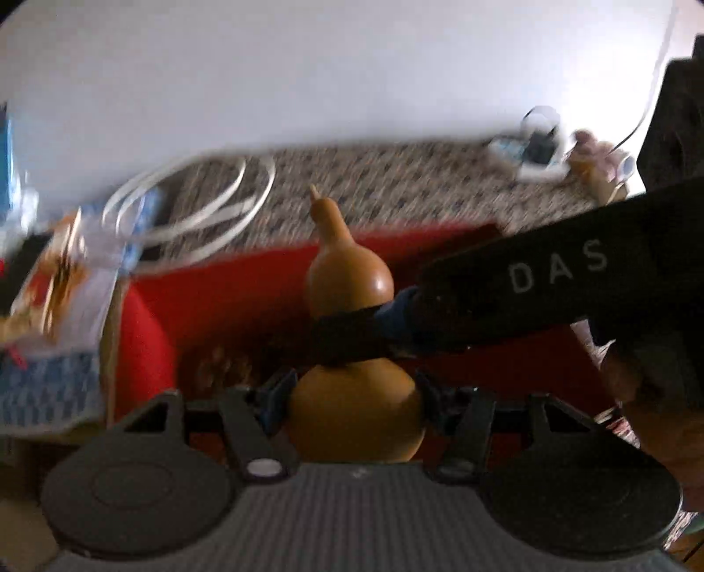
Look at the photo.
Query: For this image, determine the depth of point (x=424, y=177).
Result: 502 mm
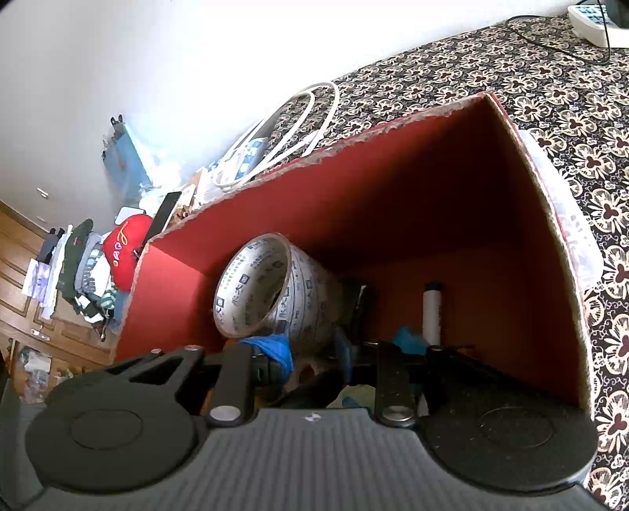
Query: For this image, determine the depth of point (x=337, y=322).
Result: 213 mm
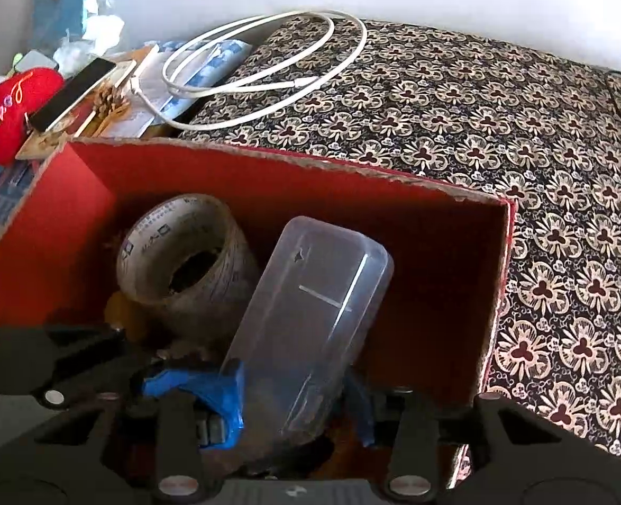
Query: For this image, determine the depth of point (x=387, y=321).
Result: 250 mm
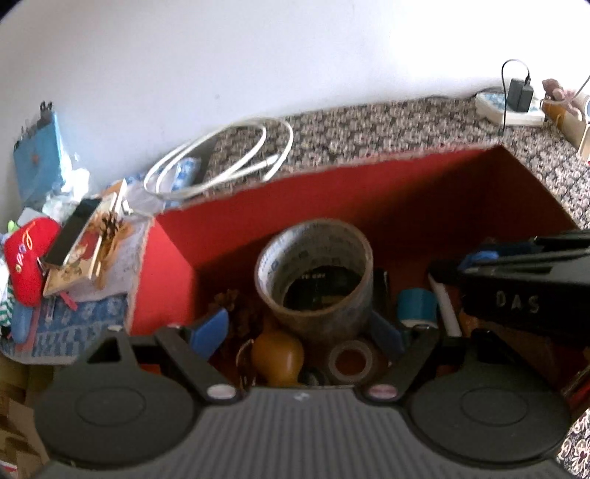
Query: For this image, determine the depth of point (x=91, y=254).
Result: 340 mm
